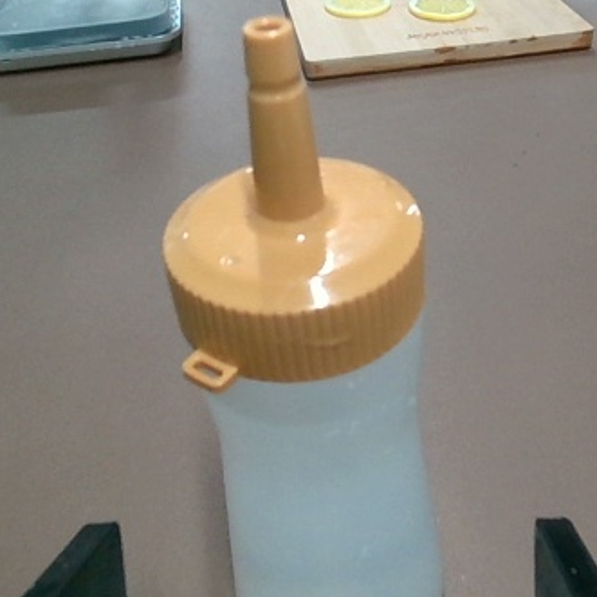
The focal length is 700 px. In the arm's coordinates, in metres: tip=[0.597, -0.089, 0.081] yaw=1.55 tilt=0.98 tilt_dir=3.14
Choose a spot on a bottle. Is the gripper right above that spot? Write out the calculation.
Bottle: pixel (294, 258)
Where the gripper would land: (331, 529)
Gap right in the image ≈ -0.003 m
Gap up in the image ≈ 0.015 m
Image right, in the arm's axes = (cos(yaw), sin(yaw)) = (cos(1.55), sin(1.55)) = (0.021, 1.000)
Image up, in the arm's axes = (-sin(yaw), cos(yaw)) = (-1.000, 0.021)
Move = gap right × image right + gap up × image up = -0.003 × (0.021, 1.000) + 0.015 × (-1.000, 0.021) = (-0.015, -0.003) m
Goal = tip + move = (0.597, -0.089) + (-0.015, -0.003) = (0.582, -0.092) m
Length of the move = √((-0.015)² + (-0.003)²) = 0.015 m
Lined up (within 0.02 m)? 0.015 < 0.02, so yes
